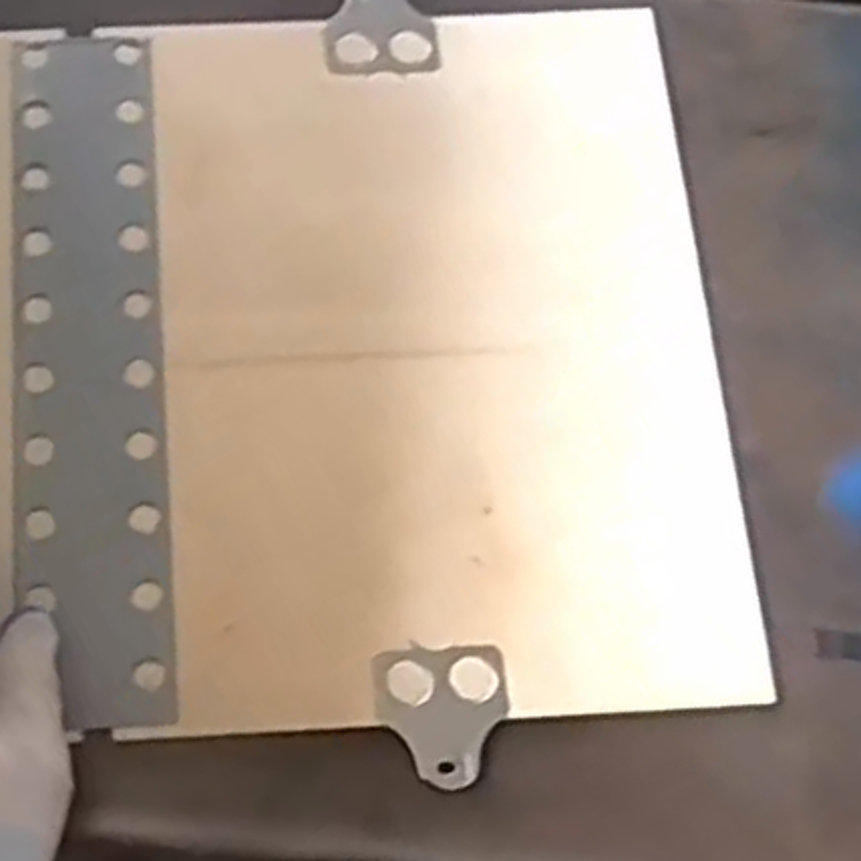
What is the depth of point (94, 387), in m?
0.51
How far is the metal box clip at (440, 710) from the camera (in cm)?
46.8
